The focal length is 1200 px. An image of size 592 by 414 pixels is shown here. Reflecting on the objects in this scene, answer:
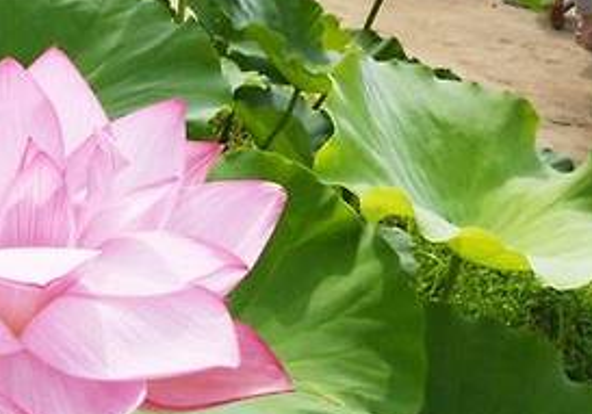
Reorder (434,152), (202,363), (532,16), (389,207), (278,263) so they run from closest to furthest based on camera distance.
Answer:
(202,363), (278,263), (389,207), (434,152), (532,16)

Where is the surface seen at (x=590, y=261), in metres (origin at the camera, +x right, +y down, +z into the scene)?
(0.23, 0.04, 0.95)

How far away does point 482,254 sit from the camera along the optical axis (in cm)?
90

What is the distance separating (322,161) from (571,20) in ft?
13.5

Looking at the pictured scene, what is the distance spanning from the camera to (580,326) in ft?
6.78

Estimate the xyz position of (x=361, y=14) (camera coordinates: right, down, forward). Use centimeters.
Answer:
(26, -78, 478)

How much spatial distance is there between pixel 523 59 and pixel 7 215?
3.83 metres

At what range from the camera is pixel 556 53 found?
4.21 meters

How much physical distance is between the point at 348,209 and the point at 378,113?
1.03 feet

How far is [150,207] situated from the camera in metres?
0.41

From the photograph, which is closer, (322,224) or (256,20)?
(322,224)

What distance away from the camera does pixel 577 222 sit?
1058 mm

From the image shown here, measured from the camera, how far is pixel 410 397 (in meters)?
0.68

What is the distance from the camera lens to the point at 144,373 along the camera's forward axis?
1.20 ft

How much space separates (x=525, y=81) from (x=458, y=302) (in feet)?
6.34

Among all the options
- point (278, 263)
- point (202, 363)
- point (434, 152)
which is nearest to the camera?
point (202, 363)

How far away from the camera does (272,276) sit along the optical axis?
740mm

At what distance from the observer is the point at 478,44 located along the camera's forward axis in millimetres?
4320

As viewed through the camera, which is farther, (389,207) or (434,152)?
(434,152)

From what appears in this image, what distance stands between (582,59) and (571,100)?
0.58 metres

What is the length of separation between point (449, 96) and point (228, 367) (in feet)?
2.78

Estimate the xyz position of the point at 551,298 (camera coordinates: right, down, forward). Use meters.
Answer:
(0.45, 0.16, 2.11)

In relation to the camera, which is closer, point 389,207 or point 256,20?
point 389,207
